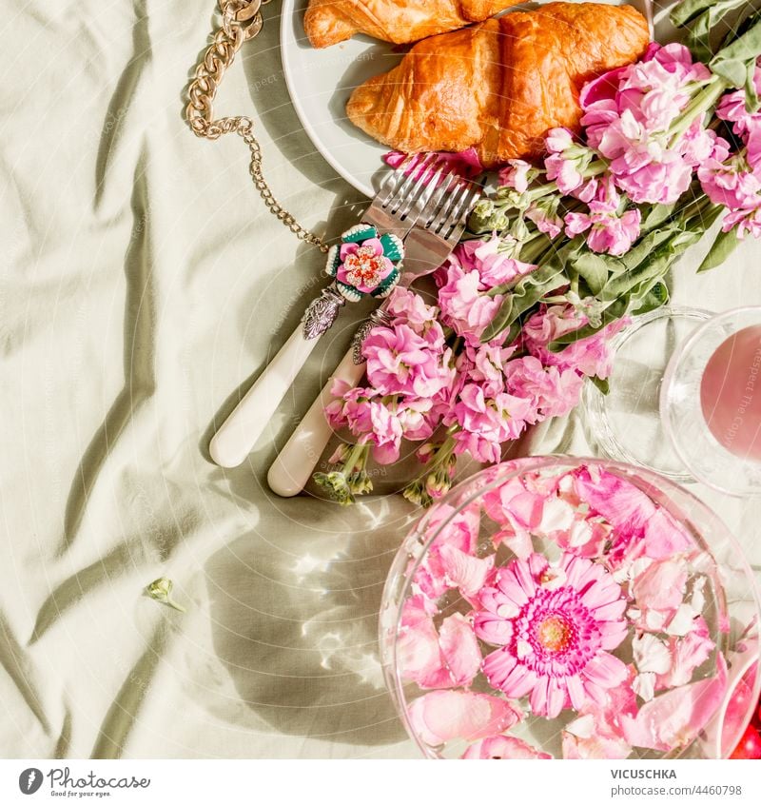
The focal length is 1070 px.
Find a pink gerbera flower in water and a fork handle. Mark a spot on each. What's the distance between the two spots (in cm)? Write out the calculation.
Pink gerbera flower in water: at (554, 632), depth ≈ 56.2 cm
Fork handle: at (309, 435), depth ≈ 60.0 cm
Offset across the image ≈ 16.6 cm
Depth offset = 60.0 − 56.2 = 3.8 cm
Total distance = √(offset across the image² + depth offset²) = √(16.6² + 3.8²) = 17.0 cm
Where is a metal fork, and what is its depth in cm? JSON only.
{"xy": [350, 367], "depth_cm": 59.5}
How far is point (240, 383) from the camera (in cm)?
61.7
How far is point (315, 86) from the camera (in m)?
0.597
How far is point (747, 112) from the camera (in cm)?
54.9
